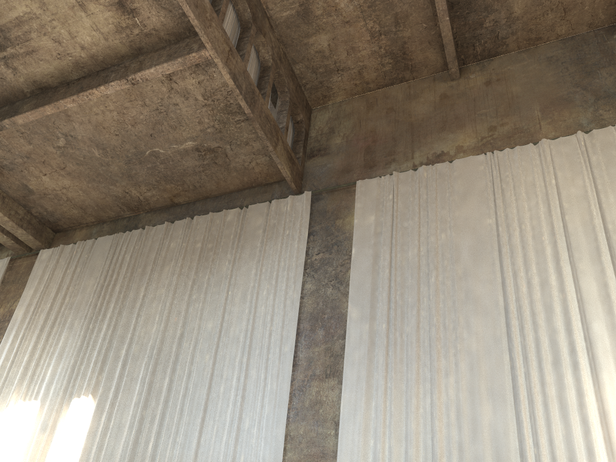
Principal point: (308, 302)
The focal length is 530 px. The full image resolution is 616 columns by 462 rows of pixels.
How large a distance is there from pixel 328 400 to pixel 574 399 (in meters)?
3.58

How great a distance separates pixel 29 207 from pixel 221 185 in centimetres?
526

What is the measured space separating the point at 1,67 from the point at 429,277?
8773 mm

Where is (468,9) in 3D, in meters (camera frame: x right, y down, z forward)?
(3.15, -5.73, 10.36)

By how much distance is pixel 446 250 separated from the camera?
8.97 m

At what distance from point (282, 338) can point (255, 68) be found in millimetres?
5603

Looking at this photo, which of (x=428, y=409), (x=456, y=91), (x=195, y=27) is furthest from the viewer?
(x=456, y=91)

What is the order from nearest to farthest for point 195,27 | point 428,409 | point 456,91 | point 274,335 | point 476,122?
point 428,409 < point 195,27 < point 274,335 < point 476,122 < point 456,91

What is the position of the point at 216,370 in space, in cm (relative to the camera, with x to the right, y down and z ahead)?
(-167, 123, 960)

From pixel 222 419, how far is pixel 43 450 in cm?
390

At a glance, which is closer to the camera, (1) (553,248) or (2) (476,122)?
(1) (553,248)

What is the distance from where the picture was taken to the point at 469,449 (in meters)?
7.18

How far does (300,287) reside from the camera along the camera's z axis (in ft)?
32.2

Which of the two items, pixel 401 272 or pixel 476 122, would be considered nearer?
pixel 401 272

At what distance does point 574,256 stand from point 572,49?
5076 millimetres

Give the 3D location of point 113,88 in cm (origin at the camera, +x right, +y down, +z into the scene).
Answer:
(-345, -380, 937)

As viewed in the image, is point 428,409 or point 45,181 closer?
point 428,409

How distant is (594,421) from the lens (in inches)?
267

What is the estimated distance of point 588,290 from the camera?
301 inches

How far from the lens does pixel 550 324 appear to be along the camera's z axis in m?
7.62

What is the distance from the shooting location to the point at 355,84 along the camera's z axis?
39.5ft

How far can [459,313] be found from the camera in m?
8.25

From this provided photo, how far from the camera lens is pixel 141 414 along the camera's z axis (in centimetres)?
964
